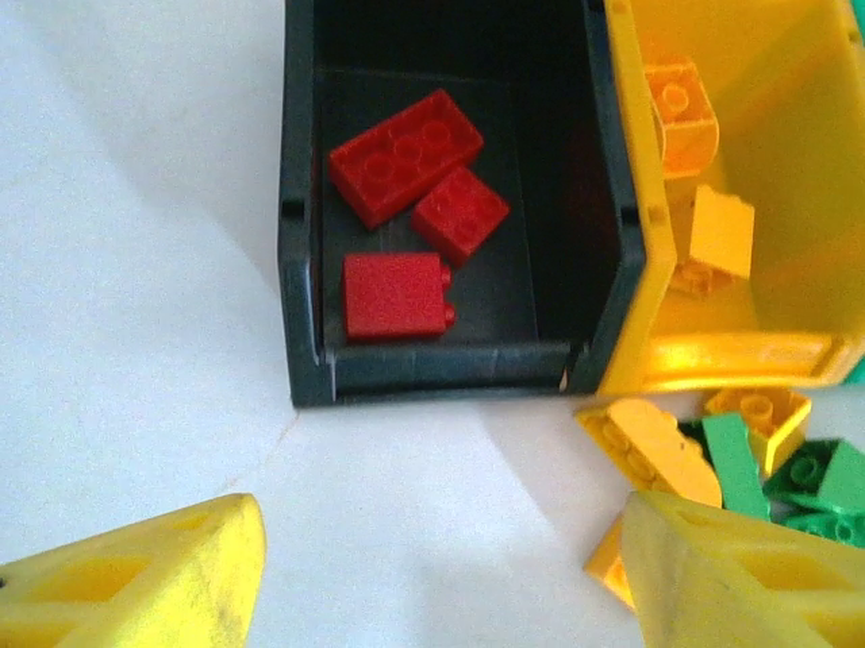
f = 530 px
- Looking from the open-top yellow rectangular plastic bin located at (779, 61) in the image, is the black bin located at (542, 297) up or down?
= down
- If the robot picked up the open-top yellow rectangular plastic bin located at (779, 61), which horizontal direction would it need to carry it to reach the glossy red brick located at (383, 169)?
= left
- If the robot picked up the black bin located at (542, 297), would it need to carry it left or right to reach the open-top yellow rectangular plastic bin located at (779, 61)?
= right
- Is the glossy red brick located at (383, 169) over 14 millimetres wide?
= yes
